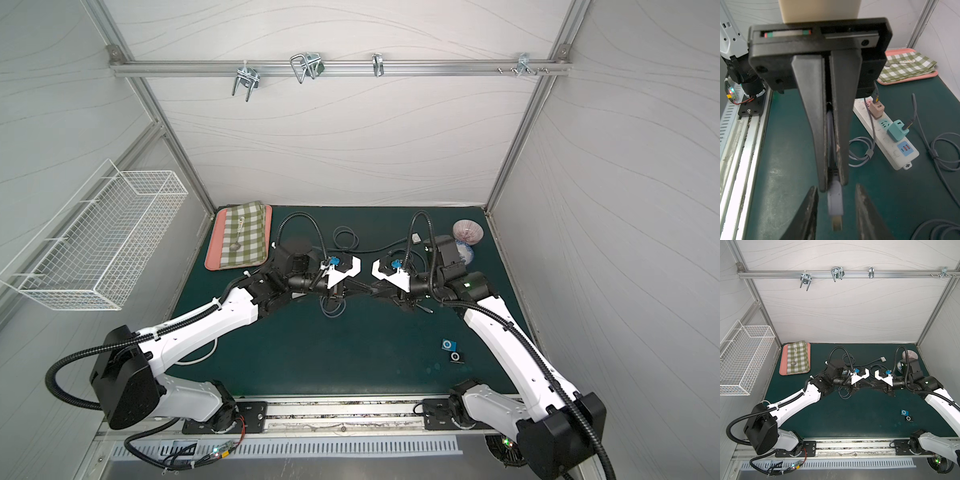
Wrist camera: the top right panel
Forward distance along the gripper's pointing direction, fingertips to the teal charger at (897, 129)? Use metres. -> 0.248 metres.
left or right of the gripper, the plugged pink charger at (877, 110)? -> Right.
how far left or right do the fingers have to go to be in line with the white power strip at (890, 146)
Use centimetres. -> 15.3 centimetres right.
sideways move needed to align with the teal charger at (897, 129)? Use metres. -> 0.164 metres right.
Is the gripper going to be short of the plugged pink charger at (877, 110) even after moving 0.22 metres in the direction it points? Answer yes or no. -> Yes.
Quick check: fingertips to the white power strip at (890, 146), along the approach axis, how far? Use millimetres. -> 244 millimetres.
